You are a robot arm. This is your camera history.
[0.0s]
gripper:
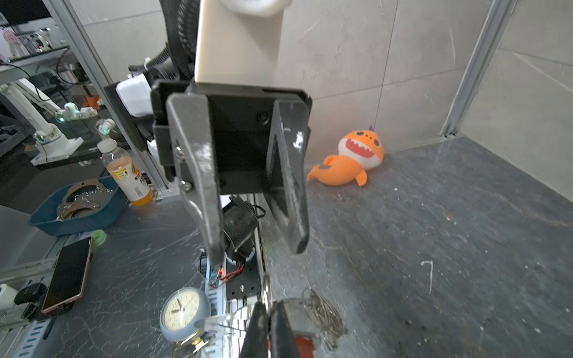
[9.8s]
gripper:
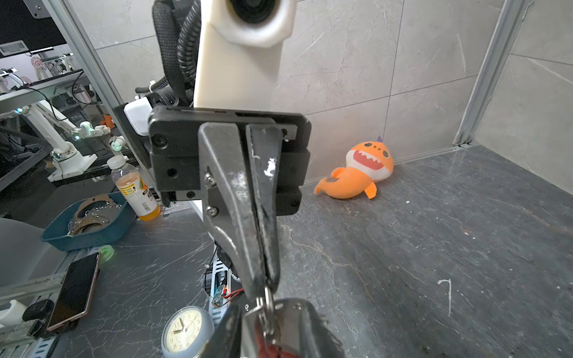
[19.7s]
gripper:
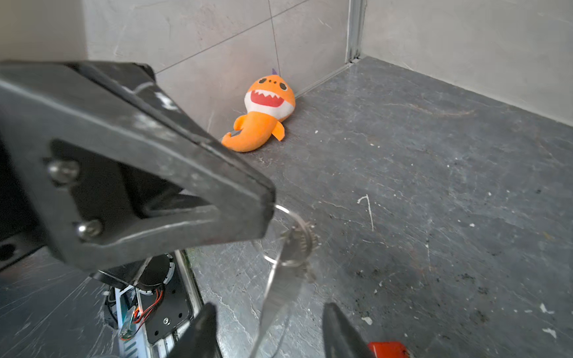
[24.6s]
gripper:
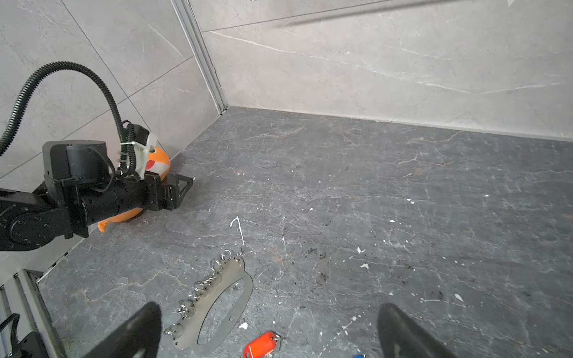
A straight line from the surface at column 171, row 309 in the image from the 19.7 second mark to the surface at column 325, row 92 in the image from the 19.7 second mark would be 60.2 cm long.
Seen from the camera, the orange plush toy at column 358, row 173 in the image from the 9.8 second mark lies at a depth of 61.5 cm.
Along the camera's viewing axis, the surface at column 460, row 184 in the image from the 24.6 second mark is 40.6 cm out.
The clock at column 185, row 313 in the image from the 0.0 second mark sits 37.5 cm from the camera.
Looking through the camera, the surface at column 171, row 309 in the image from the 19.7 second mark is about 33.3 cm away.
